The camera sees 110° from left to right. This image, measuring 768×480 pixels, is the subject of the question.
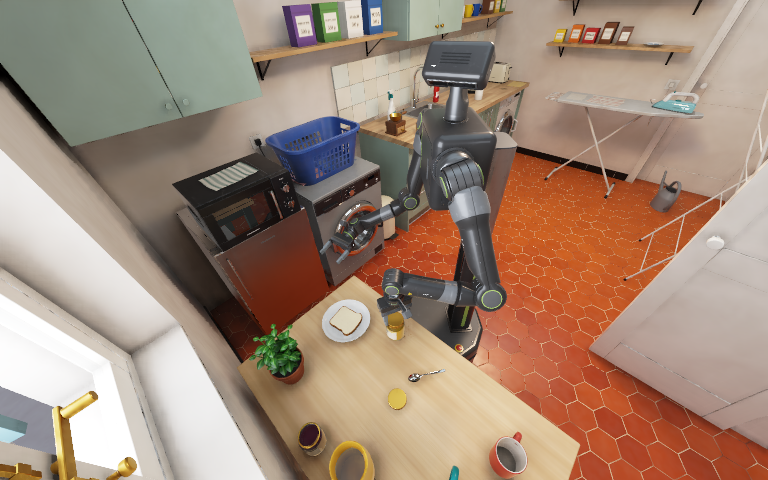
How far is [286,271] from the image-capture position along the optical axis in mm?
1754

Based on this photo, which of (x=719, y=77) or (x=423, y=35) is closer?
(x=423, y=35)

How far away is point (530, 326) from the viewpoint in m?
1.906

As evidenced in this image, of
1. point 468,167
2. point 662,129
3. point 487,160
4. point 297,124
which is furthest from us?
point 662,129

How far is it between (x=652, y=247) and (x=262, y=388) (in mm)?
3179

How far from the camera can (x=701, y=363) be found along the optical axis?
1.336 m

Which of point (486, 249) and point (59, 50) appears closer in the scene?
point (486, 249)

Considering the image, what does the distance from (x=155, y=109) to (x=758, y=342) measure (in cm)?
272.3

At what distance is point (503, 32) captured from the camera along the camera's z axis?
328.0 centimetres

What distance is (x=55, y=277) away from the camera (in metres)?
0.580

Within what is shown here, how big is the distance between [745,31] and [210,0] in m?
3.934

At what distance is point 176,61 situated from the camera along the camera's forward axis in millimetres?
1142

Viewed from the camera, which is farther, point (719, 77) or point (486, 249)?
point (719, 77)

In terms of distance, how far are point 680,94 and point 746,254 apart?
7.145 feet

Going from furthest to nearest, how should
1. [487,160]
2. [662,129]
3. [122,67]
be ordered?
[662,129] > [122,67] > [487,160]

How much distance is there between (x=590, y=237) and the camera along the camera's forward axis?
2535mm

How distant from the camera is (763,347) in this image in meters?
1.138

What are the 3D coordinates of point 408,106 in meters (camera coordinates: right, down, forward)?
(0.249, -1.357, 2.774)

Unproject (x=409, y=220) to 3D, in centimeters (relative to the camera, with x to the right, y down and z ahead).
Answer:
(25.8, -19.8, 276.4)

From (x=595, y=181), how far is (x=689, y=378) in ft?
8.144

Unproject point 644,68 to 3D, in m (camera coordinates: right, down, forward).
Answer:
(2.534, -1.668, 2.654)

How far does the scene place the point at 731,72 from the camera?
2.397 meters

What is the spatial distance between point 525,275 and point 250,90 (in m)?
2.287
